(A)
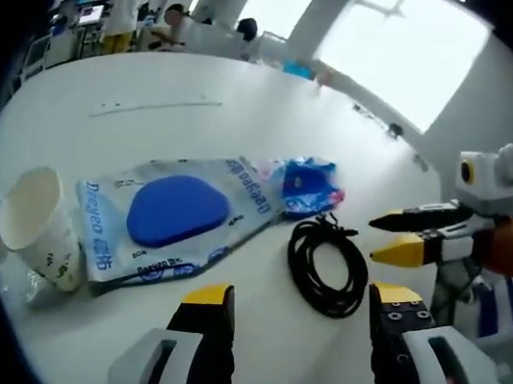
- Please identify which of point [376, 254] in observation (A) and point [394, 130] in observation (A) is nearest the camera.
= point [376, 254] in observation (A)
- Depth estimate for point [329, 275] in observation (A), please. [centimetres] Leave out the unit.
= 20.7
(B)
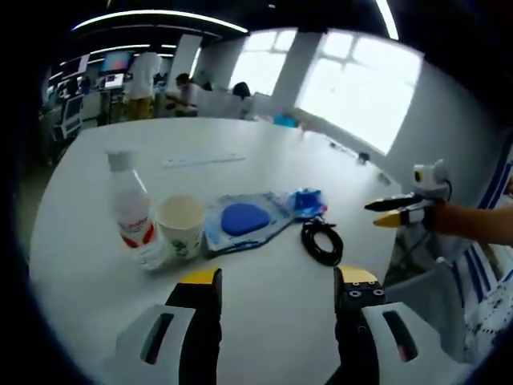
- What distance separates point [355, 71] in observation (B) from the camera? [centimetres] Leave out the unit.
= 178.5
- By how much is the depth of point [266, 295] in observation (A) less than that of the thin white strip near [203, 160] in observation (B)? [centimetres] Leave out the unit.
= 32.3
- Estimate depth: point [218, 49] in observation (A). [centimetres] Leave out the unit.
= 126.2
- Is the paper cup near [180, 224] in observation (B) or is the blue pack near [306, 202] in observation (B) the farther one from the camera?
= blue pack
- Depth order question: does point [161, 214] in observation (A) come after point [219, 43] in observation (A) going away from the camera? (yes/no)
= no
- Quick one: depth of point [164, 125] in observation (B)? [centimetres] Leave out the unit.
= 66.0
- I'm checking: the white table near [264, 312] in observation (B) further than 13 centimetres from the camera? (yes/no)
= yes
